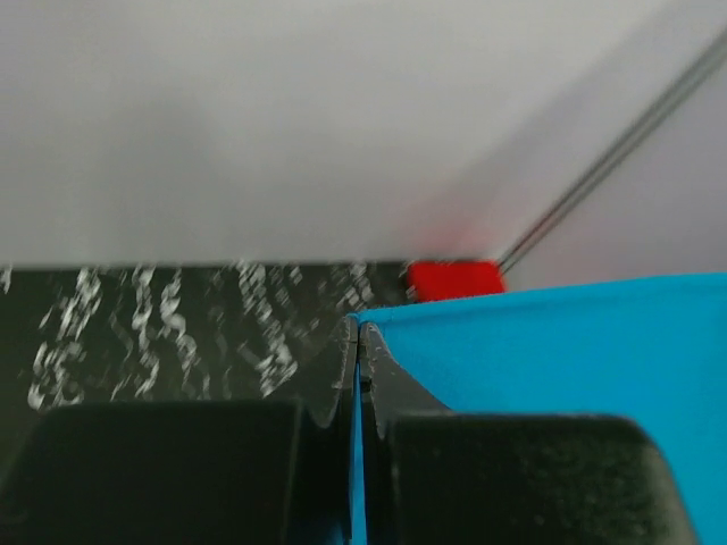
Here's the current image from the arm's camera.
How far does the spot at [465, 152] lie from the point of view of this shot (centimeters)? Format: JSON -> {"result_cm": 72.2}
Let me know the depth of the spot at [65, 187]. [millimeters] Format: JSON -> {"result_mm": 520}
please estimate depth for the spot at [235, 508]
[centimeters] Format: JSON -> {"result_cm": 2.9}
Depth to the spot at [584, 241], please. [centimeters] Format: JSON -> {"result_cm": 93.2}
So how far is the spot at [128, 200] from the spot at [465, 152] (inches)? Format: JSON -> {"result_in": 19.8}
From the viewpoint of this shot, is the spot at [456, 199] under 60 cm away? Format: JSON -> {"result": false}
